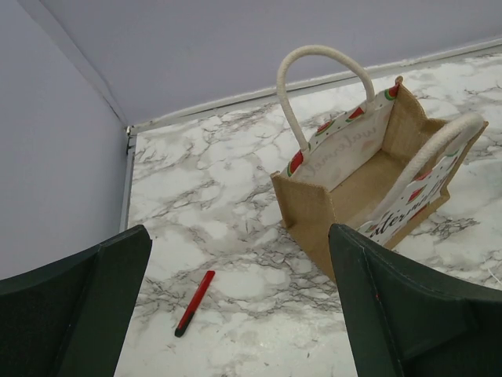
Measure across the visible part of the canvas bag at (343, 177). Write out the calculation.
True span: about 24.5 cm
Edges: (307, 253), (386, 90)
Span in pixels = sqrt((386 - 307)^2 + (253 - 90)^2) = 181 px
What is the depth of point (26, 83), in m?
0.43
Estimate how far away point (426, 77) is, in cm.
58.3
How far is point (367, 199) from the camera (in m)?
0.48
